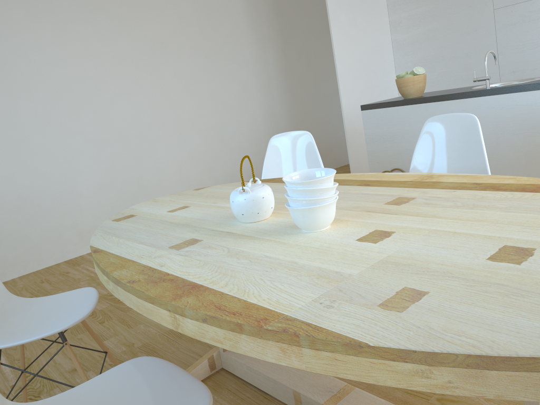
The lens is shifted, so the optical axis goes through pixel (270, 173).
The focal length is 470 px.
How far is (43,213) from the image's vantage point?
4.06m

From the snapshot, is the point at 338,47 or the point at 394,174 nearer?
the point at 394,174

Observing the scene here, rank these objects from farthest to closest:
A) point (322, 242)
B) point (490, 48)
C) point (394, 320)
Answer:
point (490, 48), point (322, 242), point (394, 320)

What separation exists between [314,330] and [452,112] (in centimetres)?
242

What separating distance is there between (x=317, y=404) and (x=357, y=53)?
3779 mm

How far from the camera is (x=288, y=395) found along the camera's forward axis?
1677mm

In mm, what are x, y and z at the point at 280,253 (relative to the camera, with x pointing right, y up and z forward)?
(26, -202, 1165)

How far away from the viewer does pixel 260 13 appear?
18.5 feet

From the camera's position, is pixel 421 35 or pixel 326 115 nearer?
pixel 421 35

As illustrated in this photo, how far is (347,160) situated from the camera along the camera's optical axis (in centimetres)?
670

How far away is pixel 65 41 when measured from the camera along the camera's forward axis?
4.17 metres

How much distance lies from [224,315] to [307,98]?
5.46 metres

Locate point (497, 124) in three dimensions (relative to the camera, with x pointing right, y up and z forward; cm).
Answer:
(130, 28, 268)

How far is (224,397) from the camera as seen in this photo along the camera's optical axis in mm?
1827

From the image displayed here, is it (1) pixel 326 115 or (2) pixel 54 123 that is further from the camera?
(1) pixel 326 115

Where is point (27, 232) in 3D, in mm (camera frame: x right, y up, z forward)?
(-2069, -510, 3986)

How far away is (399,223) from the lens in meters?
1.24

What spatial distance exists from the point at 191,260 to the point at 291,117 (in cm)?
486

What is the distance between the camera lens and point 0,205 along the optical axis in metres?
3.85

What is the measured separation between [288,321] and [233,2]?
5.09m

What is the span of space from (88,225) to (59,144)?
788 millimetres

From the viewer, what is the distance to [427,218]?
4.07 feet

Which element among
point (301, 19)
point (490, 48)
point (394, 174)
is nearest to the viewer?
point (394, 174)
